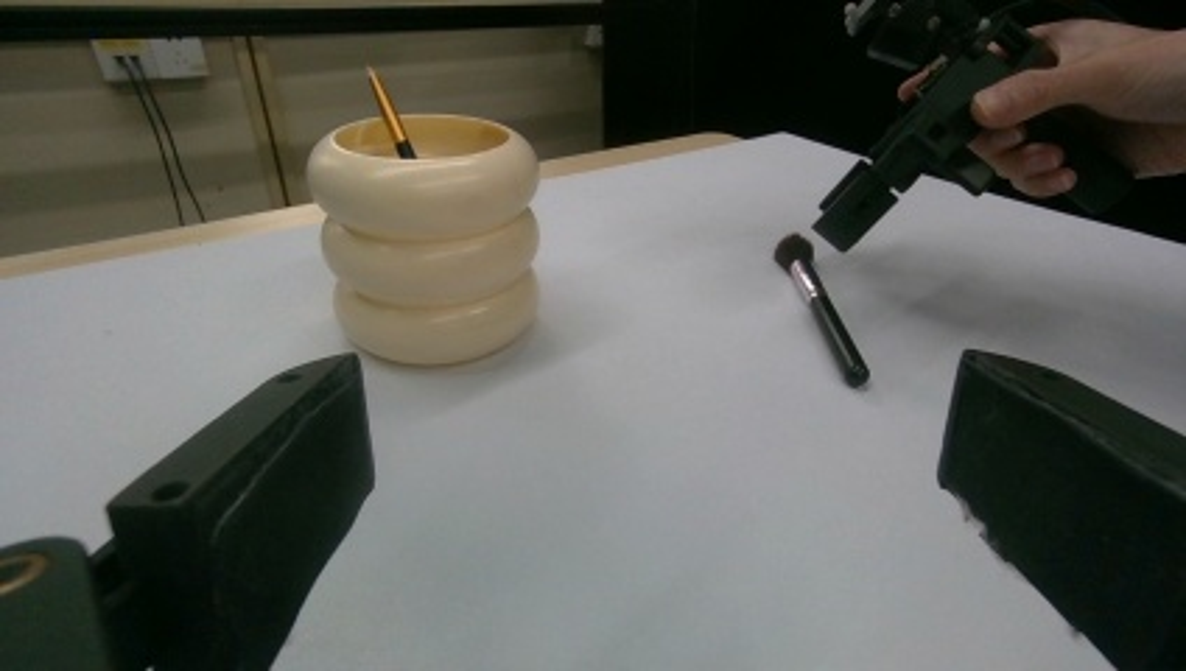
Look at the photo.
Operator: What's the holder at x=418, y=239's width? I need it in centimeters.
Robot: approx. 9.7 centimeters
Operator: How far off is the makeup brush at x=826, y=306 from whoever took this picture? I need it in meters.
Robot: approx. 0.344 meters
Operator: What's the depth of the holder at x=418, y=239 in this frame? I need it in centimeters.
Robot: approx. 25.4 centimeters
